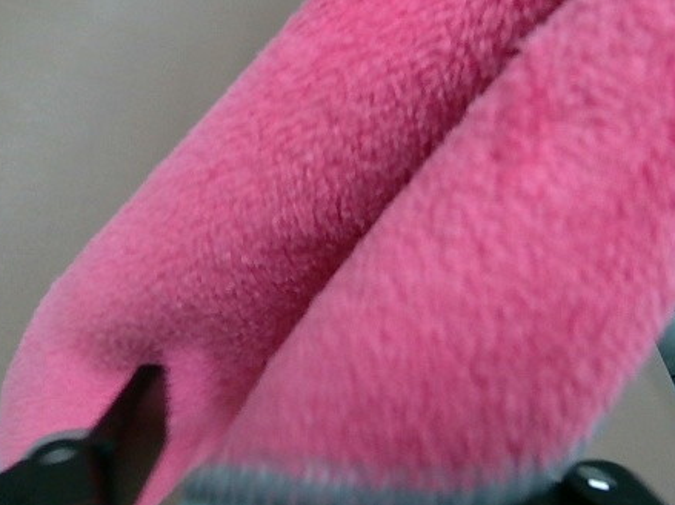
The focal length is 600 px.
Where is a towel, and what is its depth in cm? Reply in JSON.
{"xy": [408, 260], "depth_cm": 9.1}
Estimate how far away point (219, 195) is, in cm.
12.4
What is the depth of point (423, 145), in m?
0.103
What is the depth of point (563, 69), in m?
0.085
